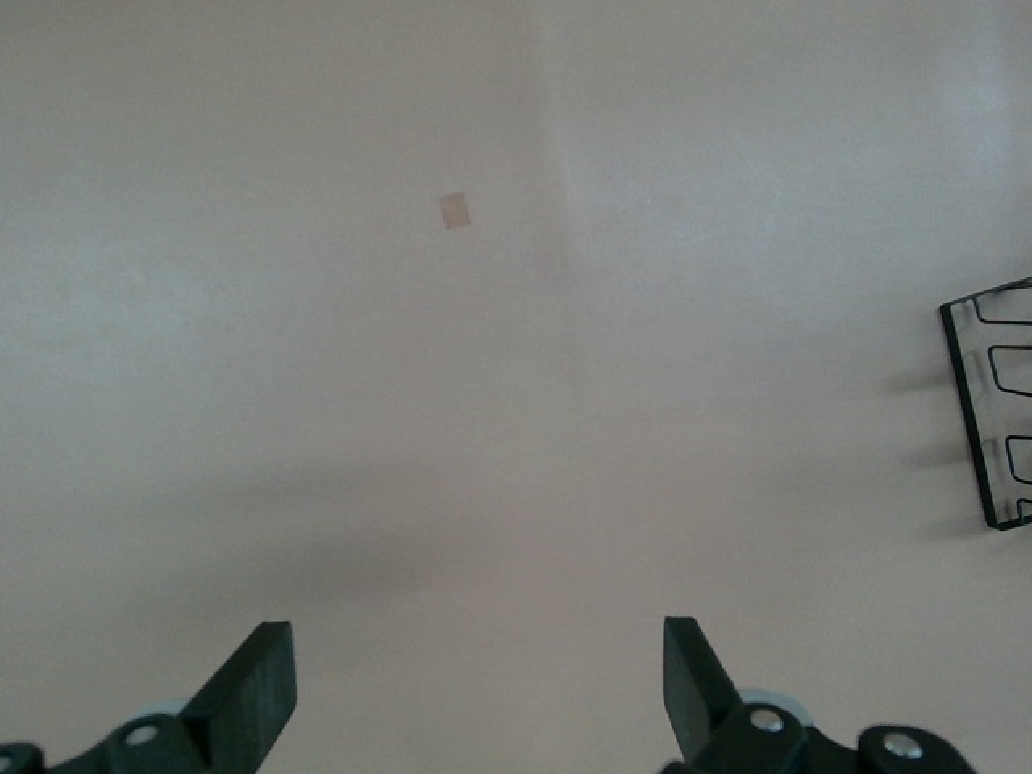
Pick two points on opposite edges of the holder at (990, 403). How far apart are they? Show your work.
Real size ≈ 22.3 cm
Opposite edges: (986, 291), (986, 523)
Size in pixels = 523 - 291 = 232 px
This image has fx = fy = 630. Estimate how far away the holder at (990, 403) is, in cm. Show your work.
Distance = focal length · real size / size in pixels = 630 · 22.3 / 232 = 60.6 cm
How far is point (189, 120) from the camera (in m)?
0.55
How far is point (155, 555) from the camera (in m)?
0.59
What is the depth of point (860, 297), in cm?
57.8
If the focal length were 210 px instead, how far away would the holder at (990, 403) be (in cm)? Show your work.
Distance = focal length · real size / size in pixels = 210 · 22.3 / 232 = 20.2 cm
